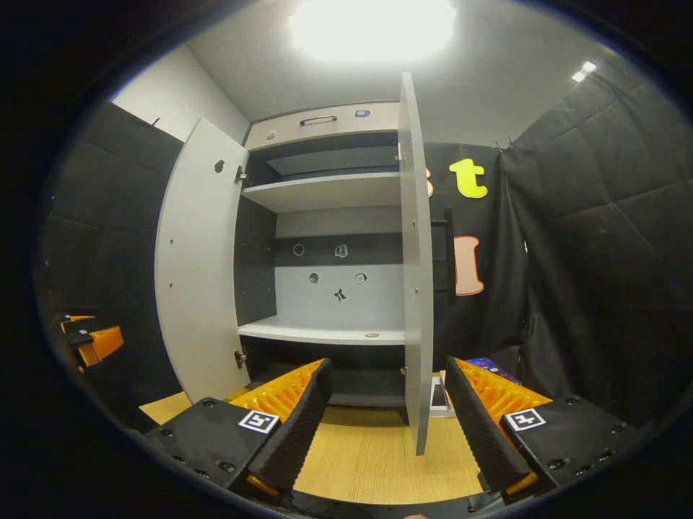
(1) What distance separates the spot at pixel column 380, row 420 from the camera?
(A) 94 cm
(B) 167 cm
(C) 53 cm
Solution: C
(2) Now determine: the spot at pixel column 279, row 122 or the spot at pixel column 507, row 233, which is farther from the camera?
(A) the spot at pixel column 507, row 233
(B) the spot at pixel column 279, row 122
Solution: A
(3) Measure the straight-line distance from the spot at pixel column 548, row 201 to the spot at pixel column 373, row 251.
(A) 17 cm
(B) 8 cm
(C) 36 cm
(D) 78 cm
Solution: D
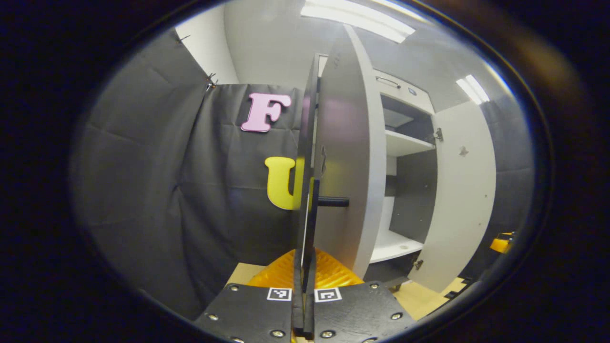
(4) What distance separates the spot at pixel column 429, row 157 from the camera?
(A) 49 cm
(B) 96 cm
Solution: A
(5) Now determine: the spot at pixel column 412, row 224 or the spot at pixel column 276, row 201, which is farther from the camera?
(A) the spot at pixel column 412, row 224
(B) the spot at pixel column 276, row 201
Solution: B
(6) Measure the straight-line distance from the spot at pixel column 276, row 201 to the spot at pixel column 229, row 234.
(A) 40 cm
(B) 65 cm
Solution: A
